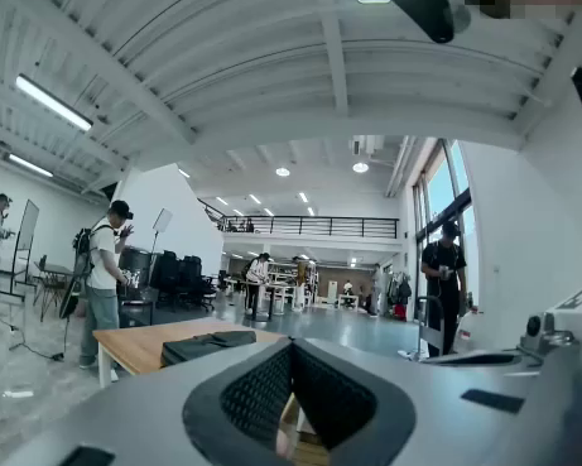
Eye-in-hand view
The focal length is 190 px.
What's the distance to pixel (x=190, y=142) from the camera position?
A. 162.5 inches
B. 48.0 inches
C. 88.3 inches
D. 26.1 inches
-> C
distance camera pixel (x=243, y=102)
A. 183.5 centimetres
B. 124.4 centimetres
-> A
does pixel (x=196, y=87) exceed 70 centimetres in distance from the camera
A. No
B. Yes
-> B
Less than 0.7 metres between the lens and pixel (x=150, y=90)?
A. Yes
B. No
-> B
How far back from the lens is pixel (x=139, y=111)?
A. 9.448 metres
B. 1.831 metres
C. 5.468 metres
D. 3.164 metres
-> B
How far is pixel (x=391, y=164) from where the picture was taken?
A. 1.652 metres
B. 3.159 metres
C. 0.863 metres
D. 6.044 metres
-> D
